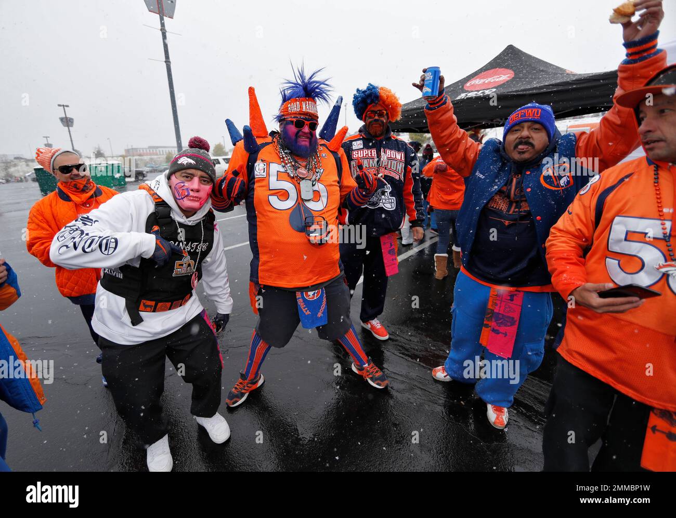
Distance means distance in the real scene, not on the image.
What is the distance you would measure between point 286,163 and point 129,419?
1.84 metres

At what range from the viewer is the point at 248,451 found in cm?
208

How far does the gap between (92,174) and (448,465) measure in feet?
76.7

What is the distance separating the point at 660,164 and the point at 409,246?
5.38 metres

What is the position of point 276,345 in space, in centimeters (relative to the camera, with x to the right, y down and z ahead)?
(-44, 62, 224)

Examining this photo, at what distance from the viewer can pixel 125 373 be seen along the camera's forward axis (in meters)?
1.75

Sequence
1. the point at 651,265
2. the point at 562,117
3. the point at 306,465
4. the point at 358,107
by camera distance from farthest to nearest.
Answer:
the point at 562,117
the point at 358,107
the point at 306,465
the point at 651,265

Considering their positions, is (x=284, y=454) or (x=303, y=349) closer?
(x=284, y=454)

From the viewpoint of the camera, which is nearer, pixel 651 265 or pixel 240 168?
pixel 651 265

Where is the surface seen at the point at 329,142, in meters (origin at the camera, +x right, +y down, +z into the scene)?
(-0.07, -0.93, 2.48)

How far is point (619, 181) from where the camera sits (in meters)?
1.38

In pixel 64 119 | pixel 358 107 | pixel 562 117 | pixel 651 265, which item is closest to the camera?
pixel 651 265

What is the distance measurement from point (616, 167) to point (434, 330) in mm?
2507

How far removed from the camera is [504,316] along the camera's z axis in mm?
2127

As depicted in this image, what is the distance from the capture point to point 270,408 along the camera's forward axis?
245cm

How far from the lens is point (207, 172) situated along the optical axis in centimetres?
185

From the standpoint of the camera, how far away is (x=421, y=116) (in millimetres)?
6020

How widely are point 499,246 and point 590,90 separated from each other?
402 cm

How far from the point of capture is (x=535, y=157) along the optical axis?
194cm

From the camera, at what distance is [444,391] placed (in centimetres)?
263

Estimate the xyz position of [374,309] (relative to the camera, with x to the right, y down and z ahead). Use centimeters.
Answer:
(40, 55, 342)

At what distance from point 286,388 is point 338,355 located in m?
0.65
